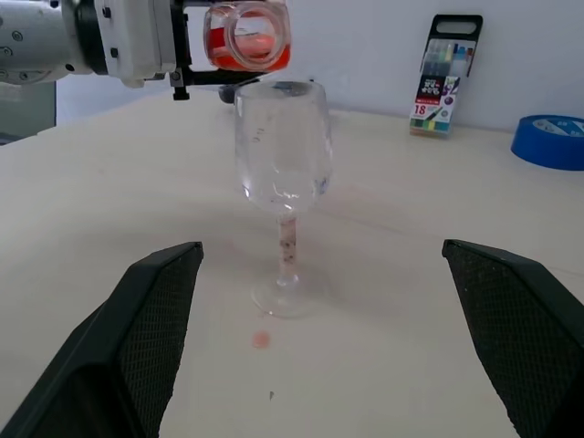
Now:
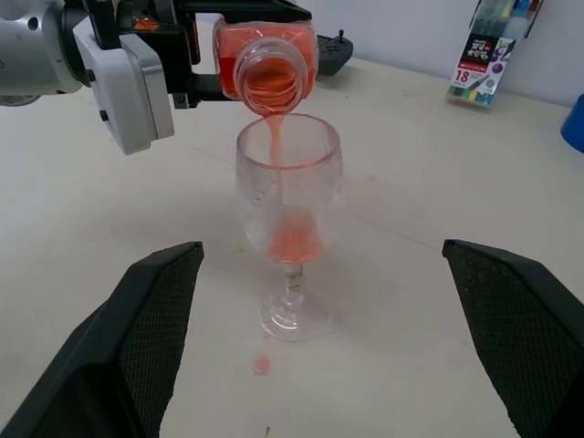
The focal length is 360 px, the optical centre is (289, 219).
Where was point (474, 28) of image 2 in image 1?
[424, 71]
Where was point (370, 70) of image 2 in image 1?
[339, 115]
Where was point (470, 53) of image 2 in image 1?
[424, 90]
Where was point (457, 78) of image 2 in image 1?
[416, 112]
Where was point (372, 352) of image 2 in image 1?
[369, 320]
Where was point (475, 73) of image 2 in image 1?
[431, 106]
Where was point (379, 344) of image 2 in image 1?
[375, 313]
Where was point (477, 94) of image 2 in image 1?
[435, 123]
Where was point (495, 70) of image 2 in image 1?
[446, 102]
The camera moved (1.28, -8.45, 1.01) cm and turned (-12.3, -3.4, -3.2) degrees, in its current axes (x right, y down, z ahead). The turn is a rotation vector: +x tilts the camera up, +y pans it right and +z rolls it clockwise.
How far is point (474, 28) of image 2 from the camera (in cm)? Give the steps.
In image 1: (424, 71)
Lens distortion: small
With the camera's turn undone = (424, 71) rotated by (12.3, 3.4, 3.2) degrees = (479, -25)
Shift in y = -25 − 28 = -53 px
Pixels from centre = -25 − 219 = -244 px
Depth = (focal length × move down − pixels from centre × move ahead) ÷ shift = (360 × (-8.45) − (-244) × 1.01) ÷ (-53) = (-3042 − (-246.44)) ÷ (-53) = -2795.56 ÷ (-53) = 52.7 cm
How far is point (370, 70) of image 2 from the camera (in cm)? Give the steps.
In image 1: (339, 115)
Lens distortion: small
With the camera's turn undone = (339, 115) rotated by (12.3, 3.4, 3.2) degrees = (375, 27)
Shift in y = 27 − 70 = -43 px
Pixels from centre = 27 − 219 = -192 px
Depth = (focal length × move down − pixels from centre × move ahead) ÷ shift = (360 × (-8.45) − (-192) × 1.01) ÷ (-43) = (-3042 − (-193.92)) ÷ (-43) = -2848.08 ÷ (-43) = 66.2 cm
